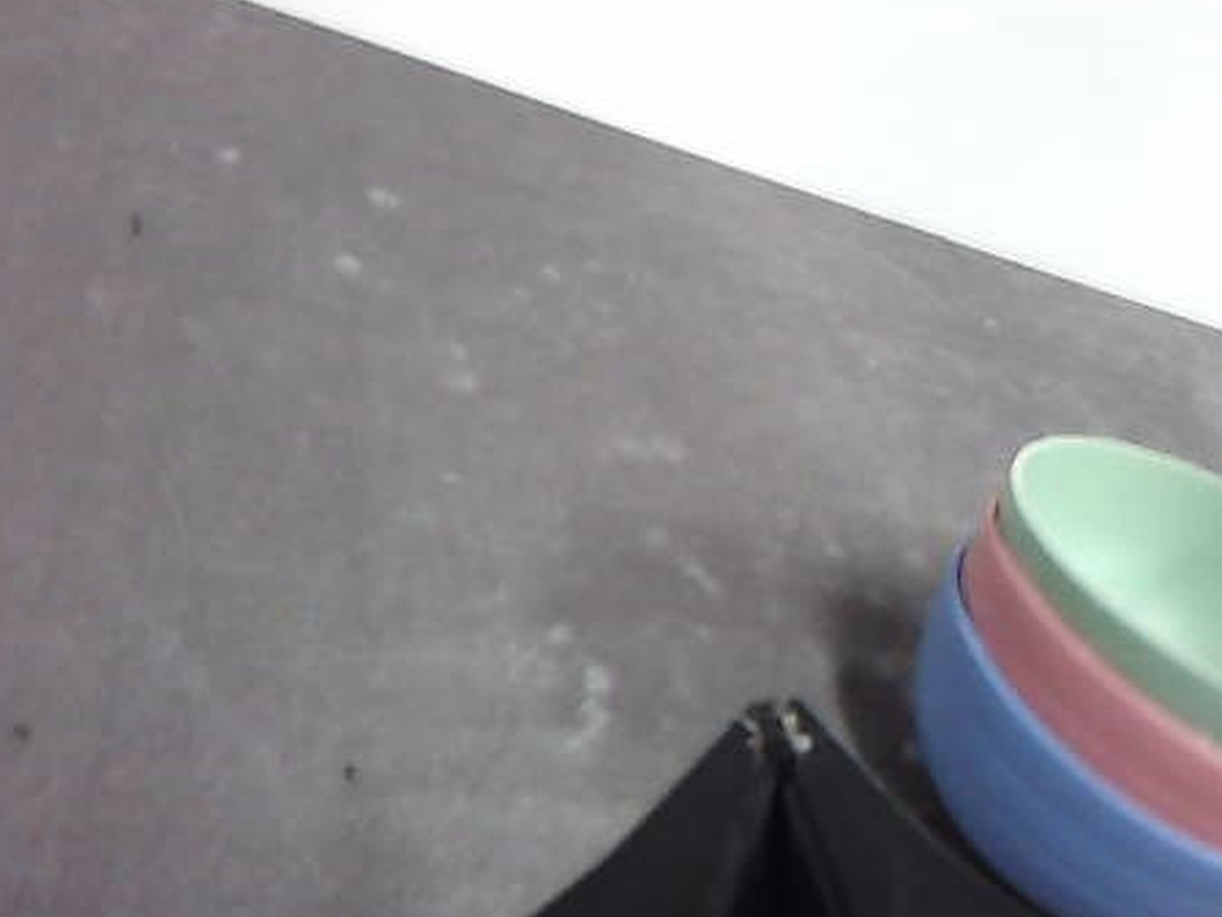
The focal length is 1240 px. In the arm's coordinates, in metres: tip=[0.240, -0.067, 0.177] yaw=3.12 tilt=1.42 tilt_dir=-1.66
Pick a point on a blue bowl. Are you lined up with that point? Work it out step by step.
Blue bowl: at (1078, 847)
Where the gripper would land if lowered straight down: below the picture
Error right in the picture ~ 0.140 m
Error up in the picture ~ 0.139 m
Picture right, in the arm's axes = (cos(yaw), sin(yaw)) = (cos(3.12), sin(3.12)) = (-1.000, 0.022)
Picture up, in the arm's axes = (-sin(yaw), cos(yaw)) = (-0.022, -1.000)
Move = error right * picture right + error up * picture up = 0.140 * (-1.000, 0.022) + 0.139 * (-0.022, -1.000) = (-0.143, -0.136) m
Goal = tip + move = (0.240, -0.067) + (-0.143, -0.136) = (0.097, -0.203) m
Distance to move = sqrt((-0.143)**2 + (-0.136)**2) = 0.197 m
Lined up (within 0.02 m)? 0.197 >= 0.02, so no
